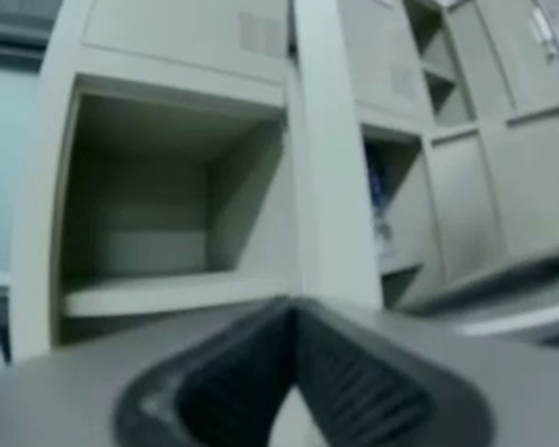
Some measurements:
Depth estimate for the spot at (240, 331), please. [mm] Close to 91 mm.
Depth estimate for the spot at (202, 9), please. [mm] Close to 313 mm.
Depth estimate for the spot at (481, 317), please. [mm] Close to 97 mm.
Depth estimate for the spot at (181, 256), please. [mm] Close to 665 mm.
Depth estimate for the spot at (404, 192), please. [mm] Close to 575 mm.
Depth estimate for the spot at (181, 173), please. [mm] Close to 659 mm.
